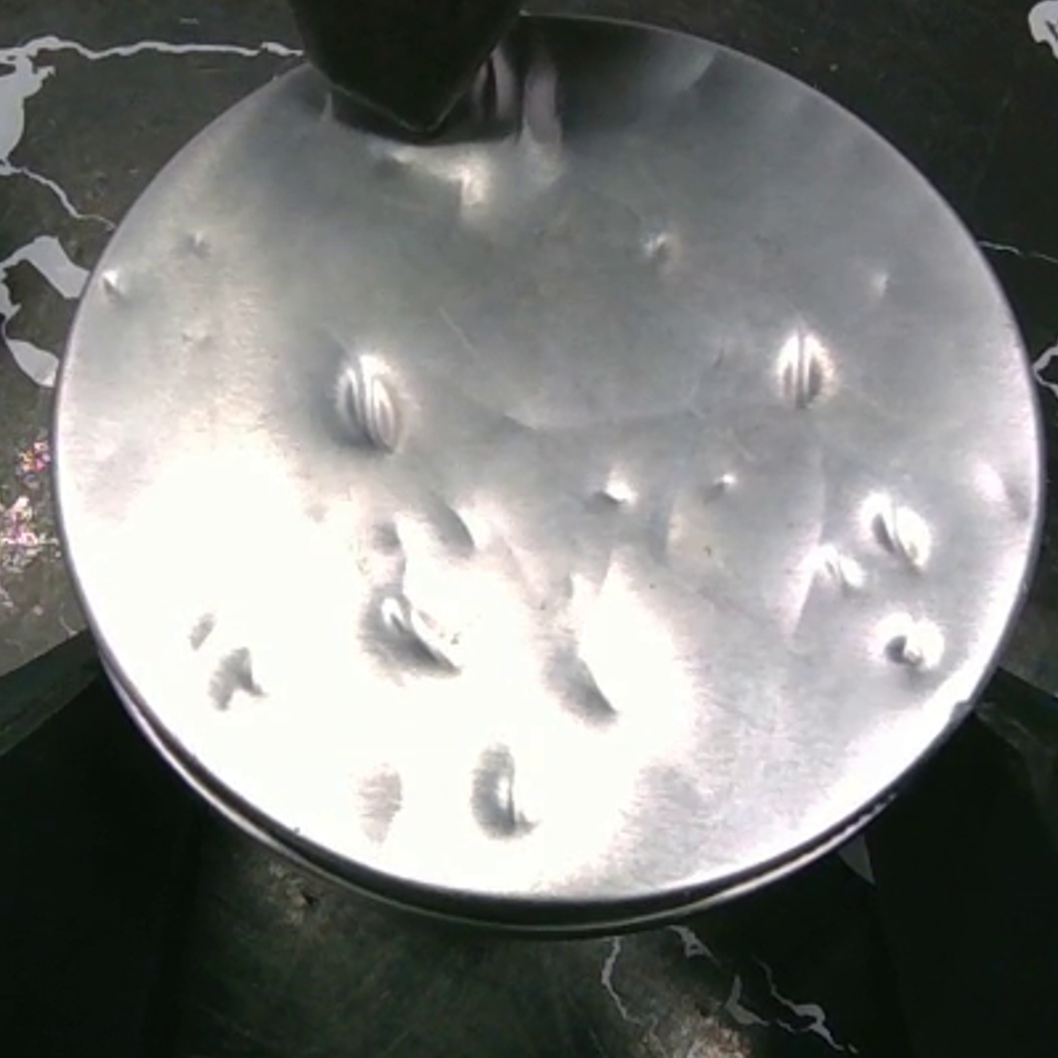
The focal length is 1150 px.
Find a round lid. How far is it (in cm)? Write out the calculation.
Location: (552, 425)
Endpoints: (79, 581), (1027, 373)
Size in pixels = √((1027 - 79)² + (581 - 373)²) = 971 px
Physical size ≈ 7.8 cm
Distance from the camera = focal length · physical size / size in pixels = 1150 · 7.8 / 971 = 9.2 cm
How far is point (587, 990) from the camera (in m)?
0.139
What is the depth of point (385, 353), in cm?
9.5
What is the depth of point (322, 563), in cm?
8.8
